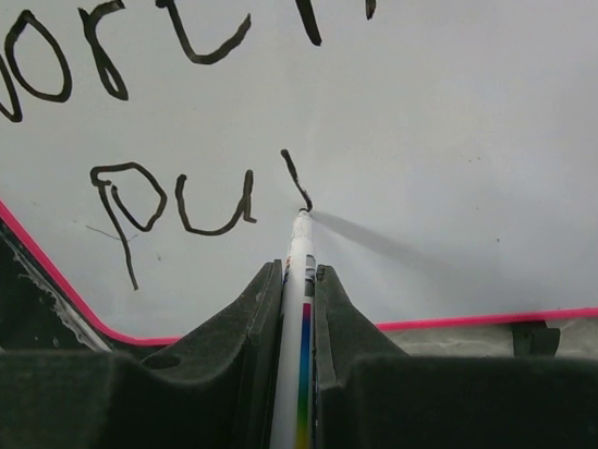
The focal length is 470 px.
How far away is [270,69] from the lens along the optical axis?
157 mm

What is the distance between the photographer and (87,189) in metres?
0.20

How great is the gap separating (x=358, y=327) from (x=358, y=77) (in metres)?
0.09

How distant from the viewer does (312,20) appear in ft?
0.47

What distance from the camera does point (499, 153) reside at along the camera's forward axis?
170 millimetres

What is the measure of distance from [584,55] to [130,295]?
0.738ft

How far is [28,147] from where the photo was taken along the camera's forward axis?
7.45 inches

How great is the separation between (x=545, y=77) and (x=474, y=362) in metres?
0.15

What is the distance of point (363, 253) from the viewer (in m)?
0.21

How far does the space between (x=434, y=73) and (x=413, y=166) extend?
37 millimetres

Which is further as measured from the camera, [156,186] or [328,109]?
[156,186]

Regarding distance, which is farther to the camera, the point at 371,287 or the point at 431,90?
the point at 371,287

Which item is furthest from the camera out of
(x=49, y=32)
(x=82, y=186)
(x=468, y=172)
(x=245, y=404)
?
(x=82, y=186)

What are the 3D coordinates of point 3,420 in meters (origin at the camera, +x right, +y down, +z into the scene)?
(-0.020, 0.013, 0.032)

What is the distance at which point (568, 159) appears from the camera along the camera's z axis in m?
0.17

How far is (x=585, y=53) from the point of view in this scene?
143mm

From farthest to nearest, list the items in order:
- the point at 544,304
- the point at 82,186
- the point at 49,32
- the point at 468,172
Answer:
the point at 544,304 > the point at 82,186 > the point at 468,172 > the point at 49,32

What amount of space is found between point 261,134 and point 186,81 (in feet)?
0.10

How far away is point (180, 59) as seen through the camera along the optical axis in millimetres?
158

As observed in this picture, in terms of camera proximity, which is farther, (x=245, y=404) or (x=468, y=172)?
(x=468, y=172)

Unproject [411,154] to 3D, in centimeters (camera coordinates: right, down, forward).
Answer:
(4.2, -2.6, 17.4)

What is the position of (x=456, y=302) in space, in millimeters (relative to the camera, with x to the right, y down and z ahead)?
(77, 38, 227)

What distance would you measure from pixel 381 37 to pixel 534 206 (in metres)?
0.09
